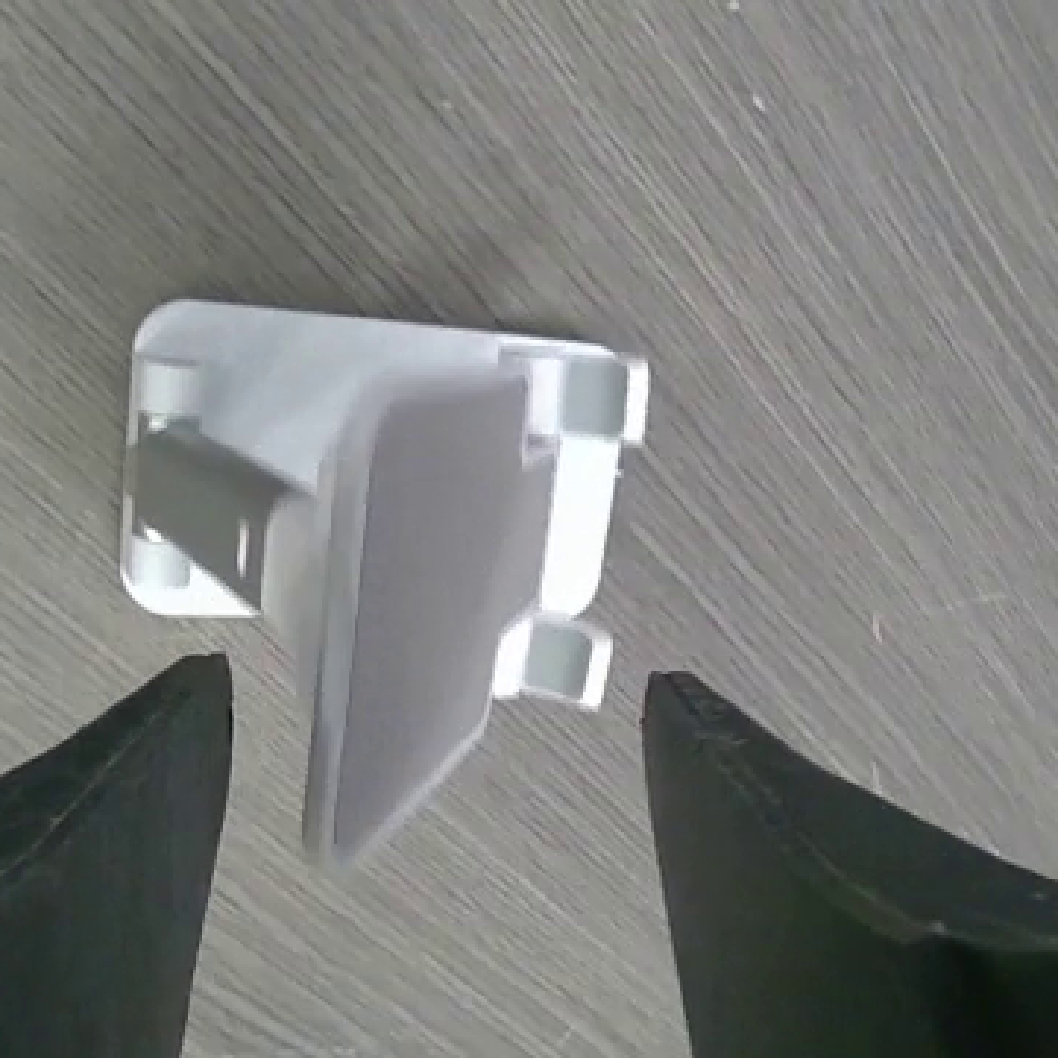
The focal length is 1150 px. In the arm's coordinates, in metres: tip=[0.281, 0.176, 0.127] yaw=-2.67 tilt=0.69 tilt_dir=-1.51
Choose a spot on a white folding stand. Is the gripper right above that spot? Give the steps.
White folding stand: at (394, 490)
Where the gripper would land: (417, 671)
Error right in the picture ≈ -0.005 m
Error up in the picture ≈ 0.026 m
Picture right, in the arm's axes = (cos(yaw), sin(yaw)) = (cos(-2.67), sin(-2.67)) = (-0.891, -0.454)
Picture up, in the arm's axes = (-sin(yaw), cos(yaw)) = (0.454, -0.891)
Move = error right · picture right + error up · picture up = -0.005 · (-0.891, -0.454) + 0.026 · (0.454, -0.891) = (0.016, -0.021) m
Goal = tip + move = (0.281, 0.176) + (0.016, -0.021) = (0.297, 0.155) m
Length of the move = √(0.016² + (-0.021)²) = 0.026 m
Lined up (within 0.02 m)? 0.026 ≥ 0.02, so no
